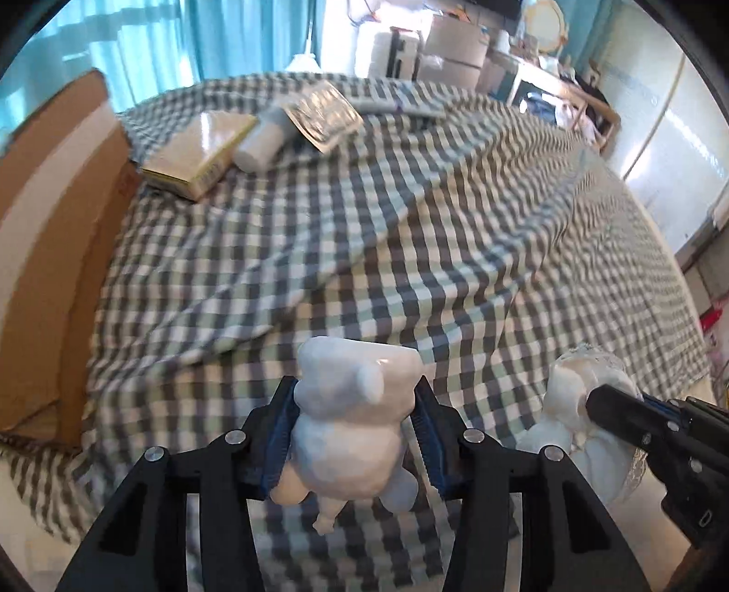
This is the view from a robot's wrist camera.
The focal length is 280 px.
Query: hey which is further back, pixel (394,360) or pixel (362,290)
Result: Pixel (362,290) sits farther back.
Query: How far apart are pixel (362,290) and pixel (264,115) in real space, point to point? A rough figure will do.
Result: The distance is about 0.20 m.
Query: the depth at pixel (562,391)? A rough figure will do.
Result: Estimated at 0.10 m.
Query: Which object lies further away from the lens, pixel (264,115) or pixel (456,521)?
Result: Pixel (264,115) is further.
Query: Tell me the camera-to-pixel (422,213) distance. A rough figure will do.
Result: Close to 0.22 m.
